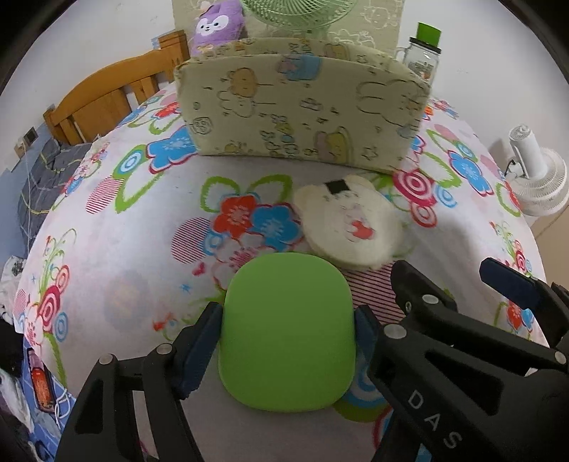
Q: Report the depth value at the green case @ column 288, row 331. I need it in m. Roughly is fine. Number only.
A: 0.10
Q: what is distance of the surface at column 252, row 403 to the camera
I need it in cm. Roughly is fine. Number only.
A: 9
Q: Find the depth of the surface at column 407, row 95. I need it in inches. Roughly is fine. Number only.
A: 4
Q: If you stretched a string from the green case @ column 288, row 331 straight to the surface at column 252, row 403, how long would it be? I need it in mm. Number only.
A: 43
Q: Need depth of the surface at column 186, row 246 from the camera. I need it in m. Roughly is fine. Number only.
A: 0.14
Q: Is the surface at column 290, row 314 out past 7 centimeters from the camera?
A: Yes
